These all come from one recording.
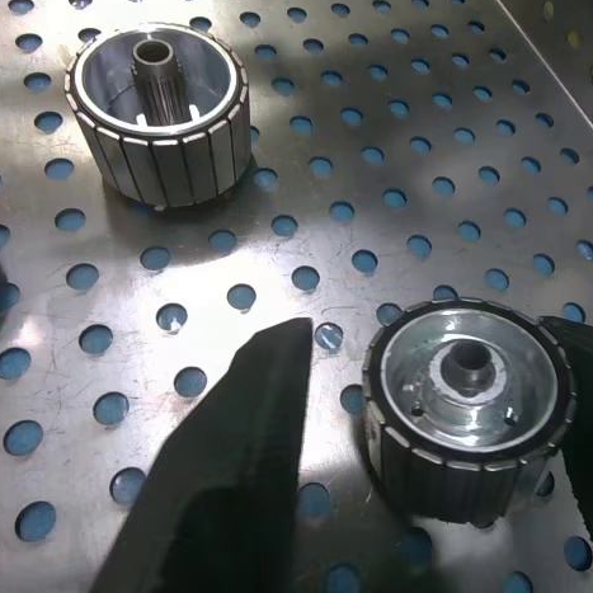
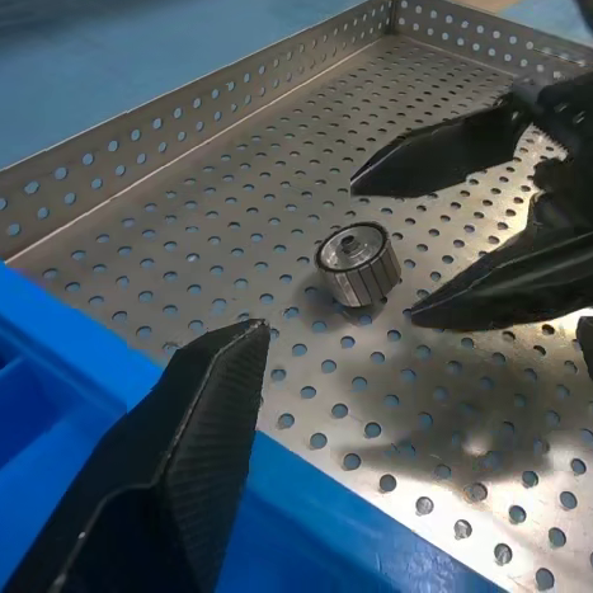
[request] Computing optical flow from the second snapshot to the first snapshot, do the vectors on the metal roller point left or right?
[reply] left
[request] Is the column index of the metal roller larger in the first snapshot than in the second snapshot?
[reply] no
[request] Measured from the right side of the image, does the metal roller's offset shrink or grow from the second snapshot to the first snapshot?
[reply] grow
